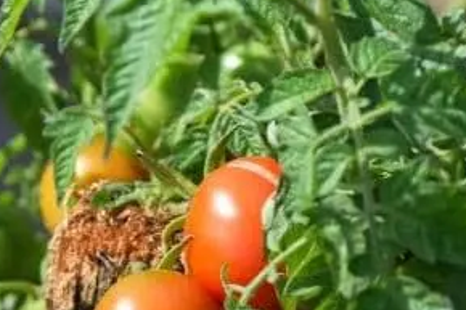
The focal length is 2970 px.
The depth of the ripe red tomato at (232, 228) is 95.8cm.
